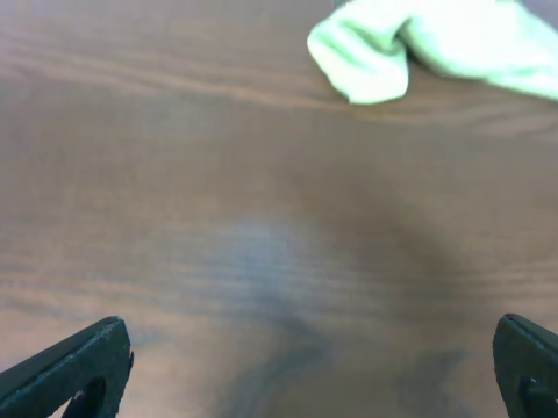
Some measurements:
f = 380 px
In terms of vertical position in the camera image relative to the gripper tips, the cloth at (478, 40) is further up.
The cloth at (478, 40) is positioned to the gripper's right.
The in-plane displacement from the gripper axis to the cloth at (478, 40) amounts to 156 millimeters right and 68 millimeters up.
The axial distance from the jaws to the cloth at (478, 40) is 306 millimeters.
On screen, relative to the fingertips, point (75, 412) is lower.
